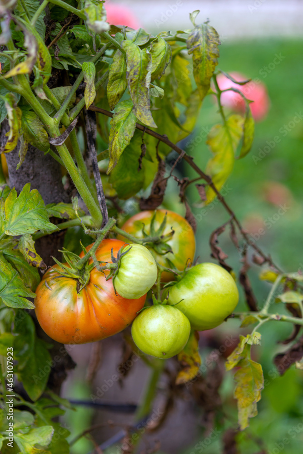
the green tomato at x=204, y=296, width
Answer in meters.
0.056 m
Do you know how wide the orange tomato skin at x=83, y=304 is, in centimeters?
8.2 cm
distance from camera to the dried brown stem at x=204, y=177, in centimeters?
55.4 cm
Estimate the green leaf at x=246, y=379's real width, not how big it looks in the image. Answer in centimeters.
2.3 cm
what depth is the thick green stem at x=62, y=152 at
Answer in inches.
17.1 in
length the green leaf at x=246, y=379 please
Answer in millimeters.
73 mm
